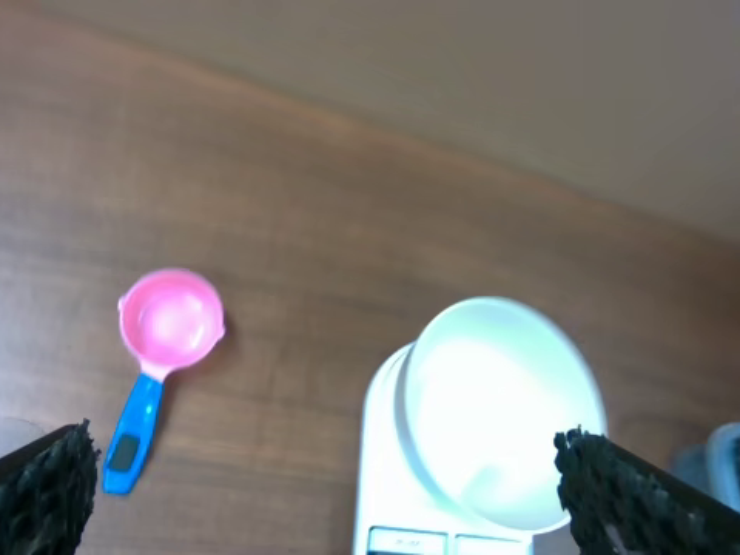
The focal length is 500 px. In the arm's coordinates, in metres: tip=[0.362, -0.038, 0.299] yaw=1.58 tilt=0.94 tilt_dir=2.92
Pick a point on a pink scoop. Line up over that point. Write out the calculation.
Pink scoop: pixel (171, 313)
Going straight down, the gripper lands at: (206, 501)
Error right in the picture ≈ -0.045 m
Error up in the picture ≈ 0.136 m
Picture right, in the arm's axes = (cos(yaw), sin(yaw)) = (cos(1.58), sin(1.58)) = (-0.009, 1.000)
Picture up, in the arm's axes = (-sin(yaw), cos(yaw)) = (-1.000, -0.009)
Move = error right × picture right + error up × picture up = -0.045 × (-0.009, 1.000) + 0.136 × (-1.000, -0.009) = (-0.136, -0.046) m
Goal = tip + move = (0.362, -0.038) + (-0.136, -0.046) = (0.226, -0.084) m
Length of the move = √((-0.136)² + (-0.046)²) = 0.144 m
Lined up already (within 0.02 m)? 0.144 ≥ 0.02, so no
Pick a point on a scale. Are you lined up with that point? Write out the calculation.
Scale: pixel (415, 518)
Going straight down, the gripper lands at: (206, 501)
Error right in the picture ≈ 0.157 m
Error up in the picture ≈ -0.009 m
Picture right, in the arm's axes = (cos(yaw), sin(yaw)) = (cos(1.58), sin(1.58)) = (-0.009, 1.000)
Picture up, in the arm's axes = (-sin(yaw), cos(yaw)) = (-1.000, -0.009)
Move = error right × picture right + error up × picture up = 0.157 × (-0.009, 1.000) + (-0.009) × (-1.000, -0.009) = (0.008, 0.157) m
Goal = tip + move = (0.362, -0.038) + (0.008, 0.157) = (0.370, 0.119) m
Length of the move = √(0.008² + 0.157²) = 0.157 m
Lined up (within 0.02 m)? 0.157 ≥ 0.02, so no
